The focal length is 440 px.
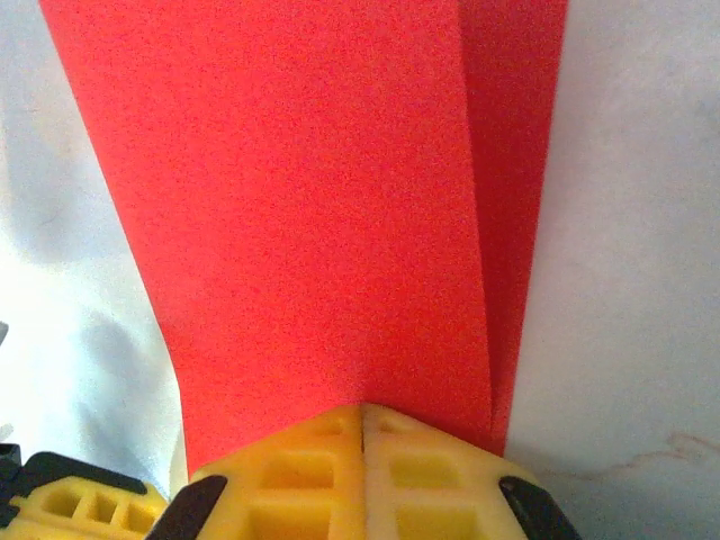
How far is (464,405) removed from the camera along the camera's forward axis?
0.257 feet

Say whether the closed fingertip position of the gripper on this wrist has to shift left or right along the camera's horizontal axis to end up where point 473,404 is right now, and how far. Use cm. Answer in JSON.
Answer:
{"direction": "right", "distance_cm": 1.9}

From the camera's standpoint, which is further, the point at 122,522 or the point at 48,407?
the point at 48,407

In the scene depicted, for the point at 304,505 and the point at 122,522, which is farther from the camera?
the point at 122,522

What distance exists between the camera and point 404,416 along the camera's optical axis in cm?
8.4

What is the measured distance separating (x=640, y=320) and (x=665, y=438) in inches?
0.67

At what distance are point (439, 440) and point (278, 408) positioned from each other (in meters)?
0.049

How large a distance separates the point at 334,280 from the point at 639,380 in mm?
54

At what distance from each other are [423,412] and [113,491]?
0.421ft

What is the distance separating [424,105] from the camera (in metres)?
0.070

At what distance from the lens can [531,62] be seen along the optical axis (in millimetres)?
60

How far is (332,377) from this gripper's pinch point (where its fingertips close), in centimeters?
1.3

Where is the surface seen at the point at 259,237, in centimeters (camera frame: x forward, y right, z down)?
(10.1, -2.2, -0.7)

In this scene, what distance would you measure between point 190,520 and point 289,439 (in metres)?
0.023

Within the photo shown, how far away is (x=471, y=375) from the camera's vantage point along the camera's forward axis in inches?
3.00

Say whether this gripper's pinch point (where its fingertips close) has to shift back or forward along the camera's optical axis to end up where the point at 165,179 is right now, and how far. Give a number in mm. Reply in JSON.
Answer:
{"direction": "forward", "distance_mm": 25}

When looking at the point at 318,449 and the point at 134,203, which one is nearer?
the point at 318,449

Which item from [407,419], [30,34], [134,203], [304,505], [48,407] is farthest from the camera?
[48,407]

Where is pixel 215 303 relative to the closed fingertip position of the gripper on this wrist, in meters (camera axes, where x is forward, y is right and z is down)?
(0.023, -0.039, -0.025)

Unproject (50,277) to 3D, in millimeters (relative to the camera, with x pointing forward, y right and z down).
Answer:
(198, -139, 3)

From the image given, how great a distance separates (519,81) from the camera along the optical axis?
6.1 centimetres

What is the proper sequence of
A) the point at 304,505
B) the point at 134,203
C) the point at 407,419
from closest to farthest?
the point at 304,505 → the point at 407,419 → the point at 134,203

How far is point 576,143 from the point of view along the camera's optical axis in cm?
6.2

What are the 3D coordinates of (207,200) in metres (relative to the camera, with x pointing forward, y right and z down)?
(0.110, -0.038, -0.017)

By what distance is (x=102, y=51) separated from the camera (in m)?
0.120

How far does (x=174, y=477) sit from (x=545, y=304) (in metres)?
0.145

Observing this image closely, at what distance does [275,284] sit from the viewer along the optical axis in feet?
0.331
